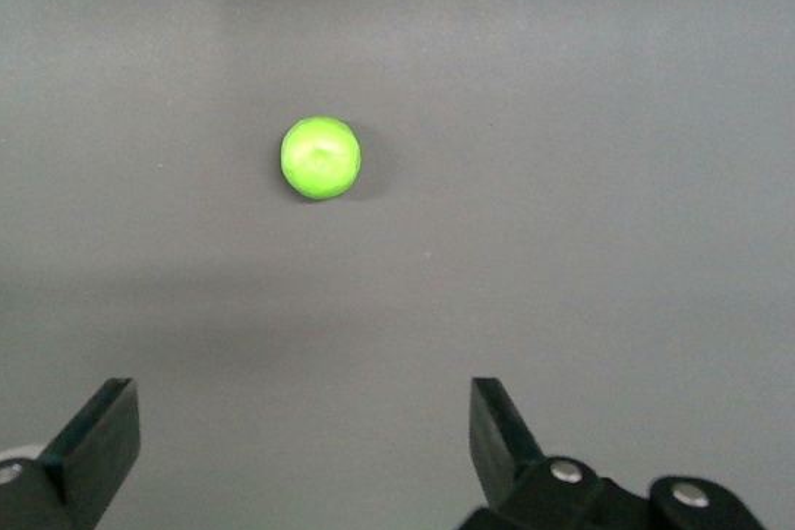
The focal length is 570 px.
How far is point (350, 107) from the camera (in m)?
0.576
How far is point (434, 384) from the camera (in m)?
0.621
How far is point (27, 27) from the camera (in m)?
0.570
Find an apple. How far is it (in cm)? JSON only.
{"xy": [321, 158], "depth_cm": 51.3}
